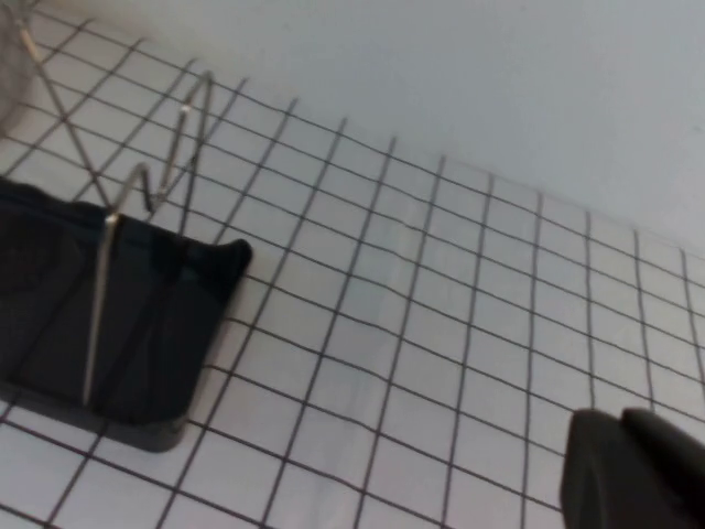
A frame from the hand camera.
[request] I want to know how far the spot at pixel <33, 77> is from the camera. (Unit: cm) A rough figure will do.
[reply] 52 centimeters
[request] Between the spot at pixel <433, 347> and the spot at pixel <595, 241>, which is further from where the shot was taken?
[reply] The spot at pixel <595, 241>
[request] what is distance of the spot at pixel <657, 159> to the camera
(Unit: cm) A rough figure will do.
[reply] 57 centimeters
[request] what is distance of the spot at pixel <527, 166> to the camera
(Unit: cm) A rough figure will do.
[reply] 61 centimeters
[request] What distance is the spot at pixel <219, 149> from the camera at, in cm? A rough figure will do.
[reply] 54 centimeters
